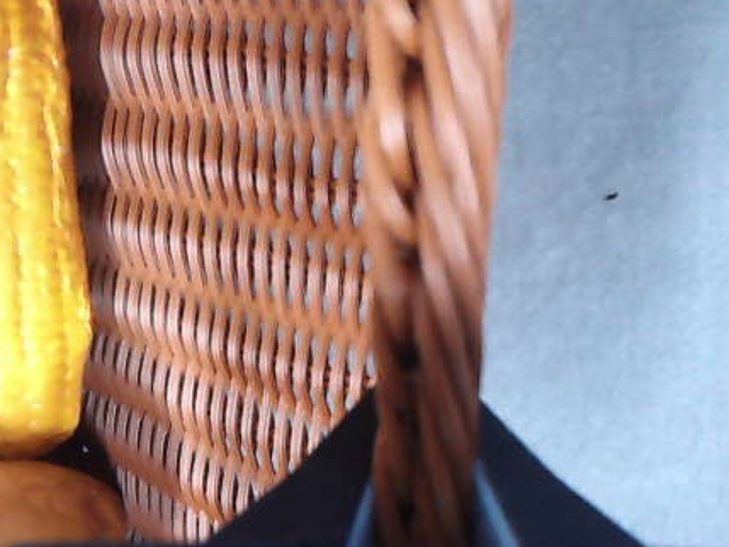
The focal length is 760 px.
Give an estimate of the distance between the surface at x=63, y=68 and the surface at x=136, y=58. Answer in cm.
1.8 cm
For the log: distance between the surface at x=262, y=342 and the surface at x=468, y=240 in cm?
10.2 cm
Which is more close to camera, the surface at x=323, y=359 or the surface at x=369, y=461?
The surface at x=369, y=461
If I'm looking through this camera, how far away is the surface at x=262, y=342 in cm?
18.2 cm
